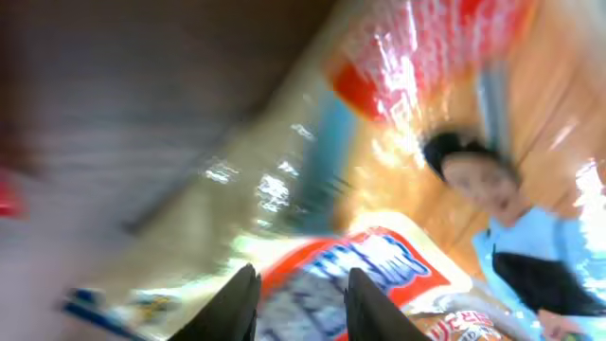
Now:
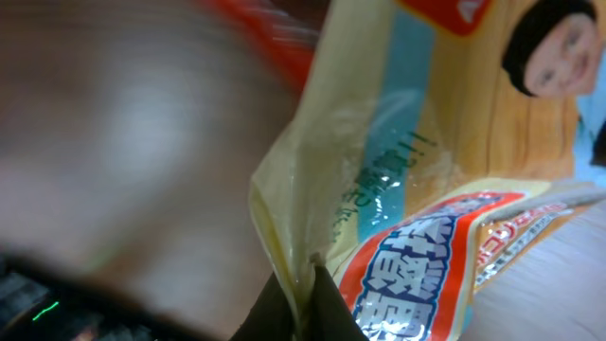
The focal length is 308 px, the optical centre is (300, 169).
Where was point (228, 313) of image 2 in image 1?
out of view
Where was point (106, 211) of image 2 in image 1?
out of view
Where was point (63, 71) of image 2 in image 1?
out of view
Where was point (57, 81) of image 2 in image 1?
out of view
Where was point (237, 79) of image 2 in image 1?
out of view
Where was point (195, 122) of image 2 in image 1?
out of view
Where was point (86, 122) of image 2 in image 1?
out of view
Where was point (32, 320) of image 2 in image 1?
out of view
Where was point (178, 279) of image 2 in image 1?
out of view
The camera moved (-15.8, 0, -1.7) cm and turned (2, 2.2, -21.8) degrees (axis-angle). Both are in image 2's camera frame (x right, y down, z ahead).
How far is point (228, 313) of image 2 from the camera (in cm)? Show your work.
Same point in image 1: out of view, so can't triangulate
Depth by eye ≈ 31.3 cm
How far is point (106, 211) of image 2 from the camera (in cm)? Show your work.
Same point in image 1: out of view, so can't triangulate
Depth by eye ≈ 29.8 cm
